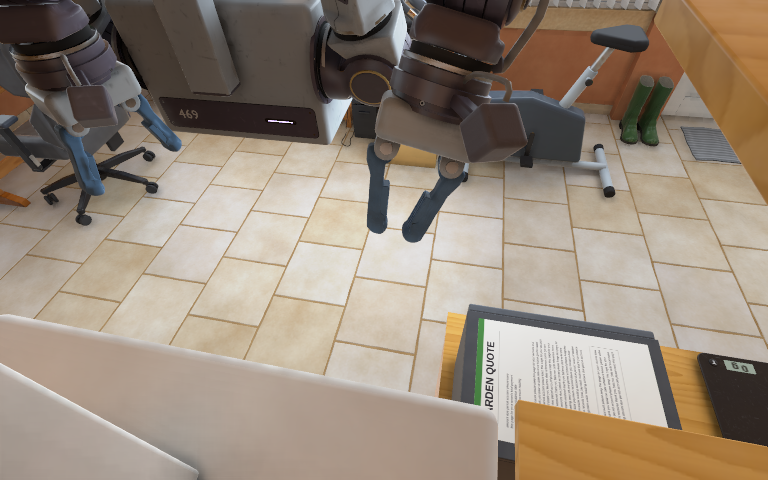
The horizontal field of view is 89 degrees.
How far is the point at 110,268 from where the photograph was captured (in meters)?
2.213

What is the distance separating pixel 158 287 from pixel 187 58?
6.334ft

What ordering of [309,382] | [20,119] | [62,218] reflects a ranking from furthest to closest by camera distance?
[20,119] > [62,218] > [309,382]

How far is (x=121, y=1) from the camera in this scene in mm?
525

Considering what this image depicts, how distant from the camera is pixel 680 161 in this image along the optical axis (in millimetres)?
2653

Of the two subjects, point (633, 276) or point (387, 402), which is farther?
point (633, 276)

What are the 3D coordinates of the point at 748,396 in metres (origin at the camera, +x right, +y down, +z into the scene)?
(0.799, 0.343, 0.857)

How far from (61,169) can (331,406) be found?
11.714 ft

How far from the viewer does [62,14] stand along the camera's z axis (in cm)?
29.0

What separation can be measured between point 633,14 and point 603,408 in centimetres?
285.8

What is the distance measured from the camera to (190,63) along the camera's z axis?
0.519 meters

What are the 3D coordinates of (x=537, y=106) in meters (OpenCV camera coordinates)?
(0.900, -0.783, 2.293)

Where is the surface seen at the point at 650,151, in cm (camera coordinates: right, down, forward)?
(186.4, -61.9, 273.5)

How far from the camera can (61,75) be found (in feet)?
0.998

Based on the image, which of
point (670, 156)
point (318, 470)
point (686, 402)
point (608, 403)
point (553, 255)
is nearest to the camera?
point (318, 470)

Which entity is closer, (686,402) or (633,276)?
(686,402)

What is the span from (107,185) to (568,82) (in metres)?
3.402

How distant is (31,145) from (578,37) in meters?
3.445

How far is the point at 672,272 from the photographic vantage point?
2061mm

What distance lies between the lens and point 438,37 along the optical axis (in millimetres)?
236

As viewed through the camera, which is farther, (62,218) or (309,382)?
(62,218)

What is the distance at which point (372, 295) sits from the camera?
2.032m

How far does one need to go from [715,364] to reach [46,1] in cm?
127.2
